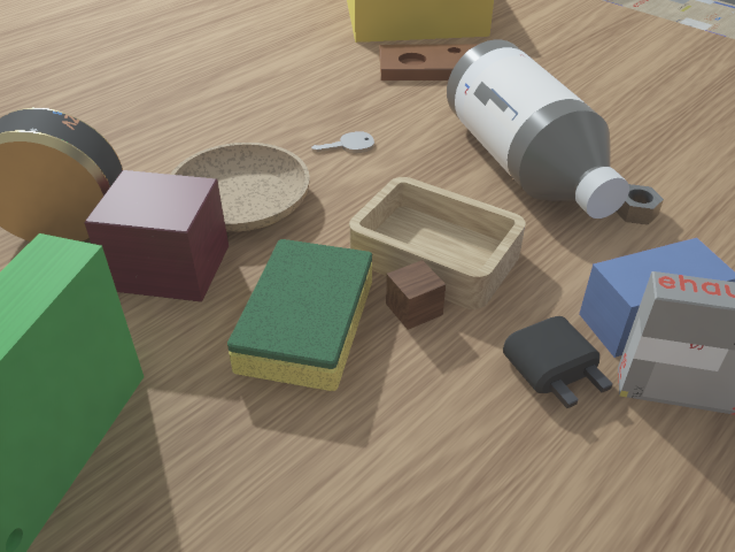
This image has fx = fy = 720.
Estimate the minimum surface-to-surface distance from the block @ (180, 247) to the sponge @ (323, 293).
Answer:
1.4 inches
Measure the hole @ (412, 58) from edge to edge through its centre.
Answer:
1.0 inches
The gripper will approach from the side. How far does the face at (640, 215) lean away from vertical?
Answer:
0°
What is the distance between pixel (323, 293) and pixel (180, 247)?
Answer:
3.3 inches
